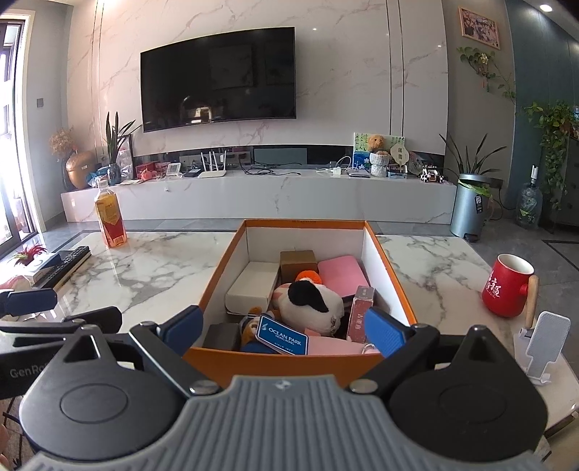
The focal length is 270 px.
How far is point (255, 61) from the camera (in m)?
1.527
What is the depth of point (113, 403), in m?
0.044
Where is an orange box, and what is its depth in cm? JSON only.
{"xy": [260, 239], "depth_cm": 46.7}
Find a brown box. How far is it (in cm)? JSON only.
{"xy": [294, 262], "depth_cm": 43.2}
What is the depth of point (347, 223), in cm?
44.7
